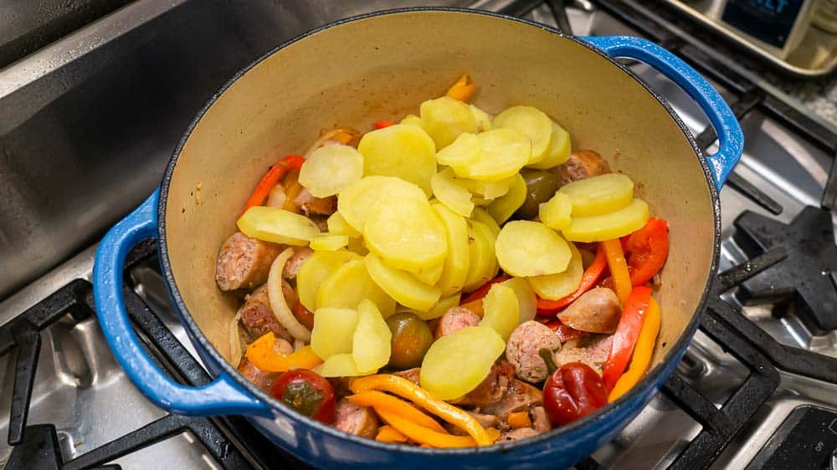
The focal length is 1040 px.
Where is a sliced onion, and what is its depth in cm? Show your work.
Pixel: (281, 301)
Edge pixels: (274, 260), (294, 337)
Span in the image = √((294 - 274)² + (337 - 260)²) = 80 px
Actual span ≈ 4.1 cm
Distance = focal length × actual span / span in the image = 1040 × 4.1 / 80 = 53.3 cm
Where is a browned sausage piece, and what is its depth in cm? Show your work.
Pixel: (243, 262)
Edge pixels: (215, 280), (275, 243)
Span in the image = √((275 - 215)² + (280 - 243)²) = 70 px
Actual span ≈ 3.7 cm
Distance = focal length × actual span / span in the image = 1040 × 3.7 / 70 = 55.0 cm
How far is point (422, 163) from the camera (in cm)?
55.4
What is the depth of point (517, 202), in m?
0.555
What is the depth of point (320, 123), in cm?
60.2
